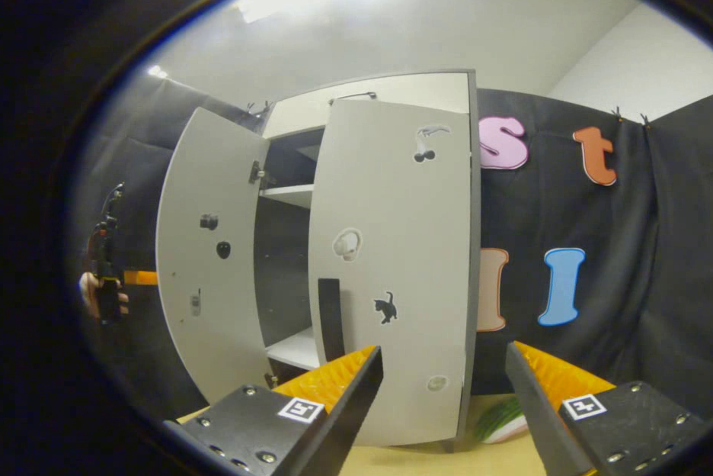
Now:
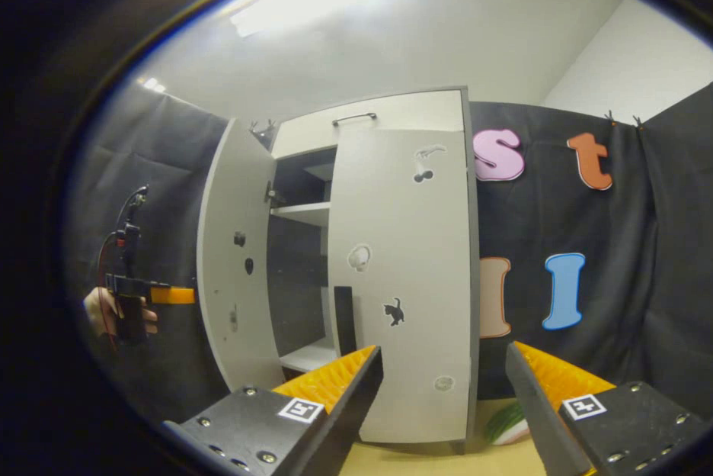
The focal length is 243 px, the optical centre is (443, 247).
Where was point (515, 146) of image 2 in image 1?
[519, 135]
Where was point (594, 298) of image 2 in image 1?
[592, 296]
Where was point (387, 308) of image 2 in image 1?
[378, 303]
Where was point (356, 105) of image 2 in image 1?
[356, 85]
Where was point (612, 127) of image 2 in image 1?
[619, 123]
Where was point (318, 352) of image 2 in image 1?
[302, 341]
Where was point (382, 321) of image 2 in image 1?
[372, 316]
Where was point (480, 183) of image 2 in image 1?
[482, 170]
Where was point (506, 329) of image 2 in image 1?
[500, 324]
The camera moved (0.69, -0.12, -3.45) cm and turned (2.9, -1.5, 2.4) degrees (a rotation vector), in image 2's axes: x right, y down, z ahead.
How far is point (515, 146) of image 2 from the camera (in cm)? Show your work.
Match in image 1: (519, 135)
Lens distortion: too large to triangulate
Depth ≈ 77.8 cm
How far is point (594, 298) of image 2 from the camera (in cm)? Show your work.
Match in image 1: (592, 296)
Lens distortion: too large to triangulate
Depth ≈ 76.7 cm
